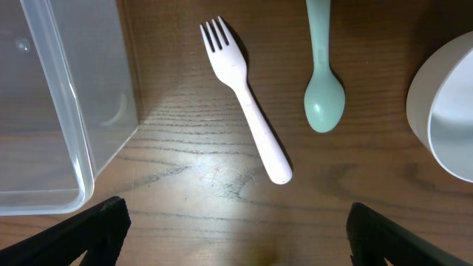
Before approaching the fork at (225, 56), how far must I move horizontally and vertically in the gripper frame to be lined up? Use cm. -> left: 0.7; up: 4.7
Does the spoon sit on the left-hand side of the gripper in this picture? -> No.
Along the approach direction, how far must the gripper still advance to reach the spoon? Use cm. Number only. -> 11.8
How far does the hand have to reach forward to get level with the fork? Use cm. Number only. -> 12.1
